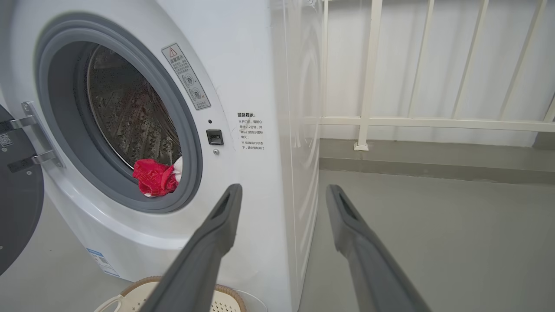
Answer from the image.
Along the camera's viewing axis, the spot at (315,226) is 71.7 cm out.
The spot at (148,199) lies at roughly 42.2 cm from the camera.
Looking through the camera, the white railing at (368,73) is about 91.3 cm away.
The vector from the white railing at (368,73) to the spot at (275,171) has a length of 85.8 cm.
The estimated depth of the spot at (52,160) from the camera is 41.8 cm.
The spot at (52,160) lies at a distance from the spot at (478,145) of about 160.0 cm.
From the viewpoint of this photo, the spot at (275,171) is 26.6 cm away.
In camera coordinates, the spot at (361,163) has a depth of 99.2 cm.
